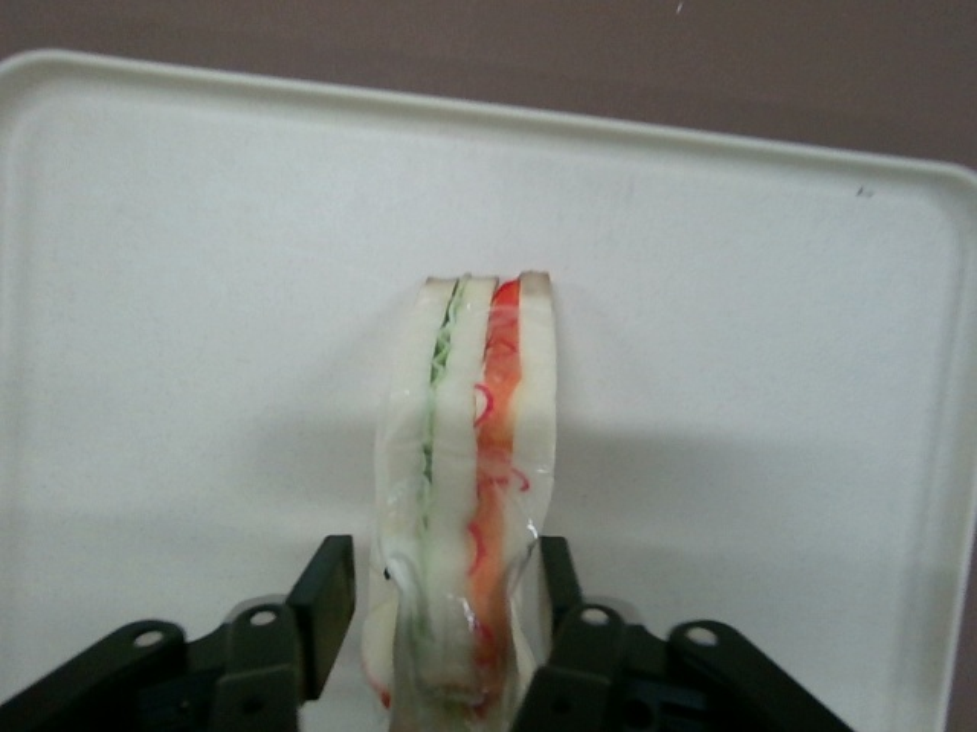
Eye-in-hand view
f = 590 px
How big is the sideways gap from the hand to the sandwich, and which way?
right by 0.6 centimetres

